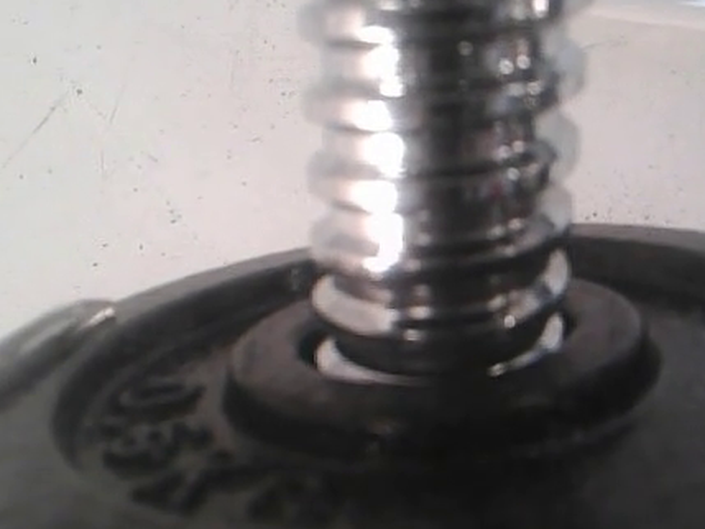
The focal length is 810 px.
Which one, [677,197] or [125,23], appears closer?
[677,197]

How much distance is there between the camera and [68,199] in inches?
9.89

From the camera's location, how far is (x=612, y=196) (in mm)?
216

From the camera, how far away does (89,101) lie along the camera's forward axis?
258 millimetres

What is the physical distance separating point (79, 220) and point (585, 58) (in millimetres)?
154

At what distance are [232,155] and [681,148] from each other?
127mm

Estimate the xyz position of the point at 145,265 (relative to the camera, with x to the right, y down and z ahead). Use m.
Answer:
(-0.059, 0.000, 0.240)

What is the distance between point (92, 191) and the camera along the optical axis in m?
0.250

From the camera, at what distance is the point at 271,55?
0.812 feet

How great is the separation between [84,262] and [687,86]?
17.9 centimetres

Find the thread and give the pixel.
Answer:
(437,135)

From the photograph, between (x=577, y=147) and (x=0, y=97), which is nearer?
(x=577, y=147)

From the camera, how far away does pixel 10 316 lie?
0.814ft

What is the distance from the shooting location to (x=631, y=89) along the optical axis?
0.221 meters

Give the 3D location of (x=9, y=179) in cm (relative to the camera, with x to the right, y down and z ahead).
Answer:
(-10.4, -2.6, 25.9)

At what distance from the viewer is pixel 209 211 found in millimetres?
239
